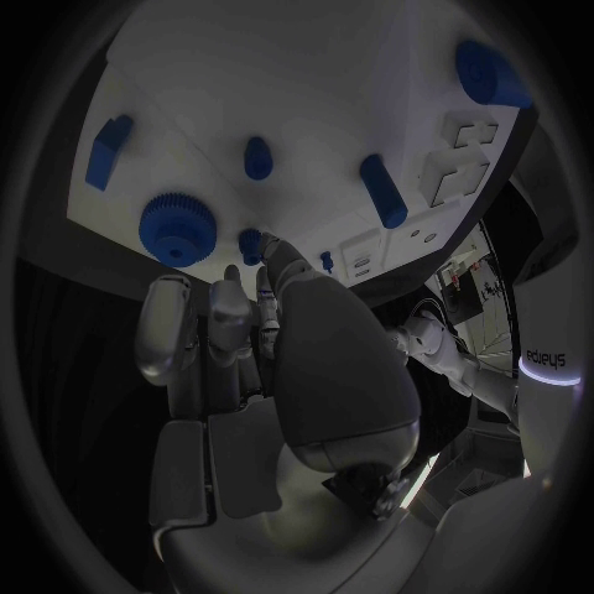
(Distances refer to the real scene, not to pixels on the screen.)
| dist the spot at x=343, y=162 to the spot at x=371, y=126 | 2.5 cm |
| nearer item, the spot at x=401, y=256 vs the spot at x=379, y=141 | The spot at x=379, y=141 |
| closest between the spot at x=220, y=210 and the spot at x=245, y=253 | The spot at x=220, y=210 |
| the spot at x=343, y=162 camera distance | 8.6 cm |
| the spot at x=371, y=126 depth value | 6.7 cm |
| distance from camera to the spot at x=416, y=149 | 9.0 cm |
